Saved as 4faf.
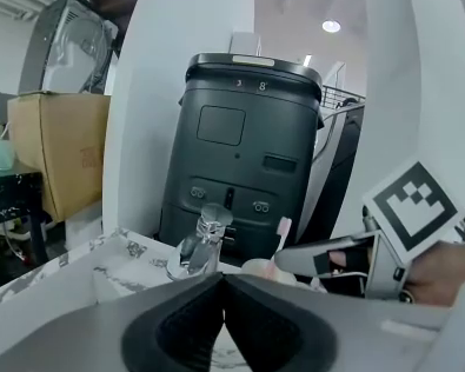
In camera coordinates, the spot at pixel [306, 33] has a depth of 174.0 inches.
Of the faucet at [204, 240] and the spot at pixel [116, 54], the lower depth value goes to the faucet at [204, 240].
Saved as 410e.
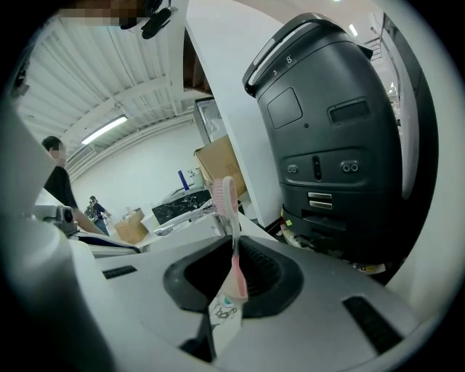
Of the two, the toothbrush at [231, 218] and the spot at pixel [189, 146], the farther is the spot at pixel [189, 146].
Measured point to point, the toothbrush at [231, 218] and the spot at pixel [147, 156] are 146.1 inches apart.
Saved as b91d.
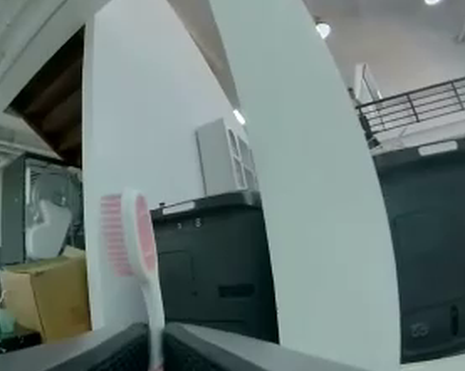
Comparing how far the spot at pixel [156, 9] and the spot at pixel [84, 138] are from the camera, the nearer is the spot at pixel [84, 138].
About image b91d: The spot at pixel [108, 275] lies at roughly 37.4 inches from the camera.
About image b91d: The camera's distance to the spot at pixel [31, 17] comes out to 49.5 inches.
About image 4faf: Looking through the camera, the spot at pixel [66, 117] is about 16.7 inches away.
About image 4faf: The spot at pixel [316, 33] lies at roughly 172.6 inches from the camera.
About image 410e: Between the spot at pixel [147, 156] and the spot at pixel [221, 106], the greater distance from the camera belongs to the spot at pixel [147, 156].
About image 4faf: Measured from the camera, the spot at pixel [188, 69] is 21.8 inches away.
